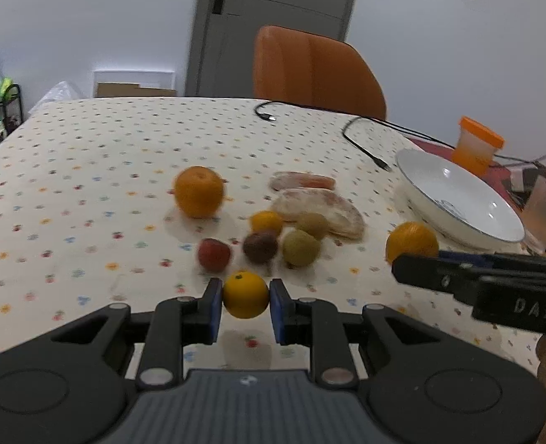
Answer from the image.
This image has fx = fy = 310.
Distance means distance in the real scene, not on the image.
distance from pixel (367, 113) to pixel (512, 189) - 46.0 centimeters.
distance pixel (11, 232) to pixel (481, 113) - 123.5 centimeters.
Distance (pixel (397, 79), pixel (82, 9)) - 163.2 centimeters.
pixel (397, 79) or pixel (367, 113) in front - Pixel (367, 113).
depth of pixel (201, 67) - 150.8 centimeters.
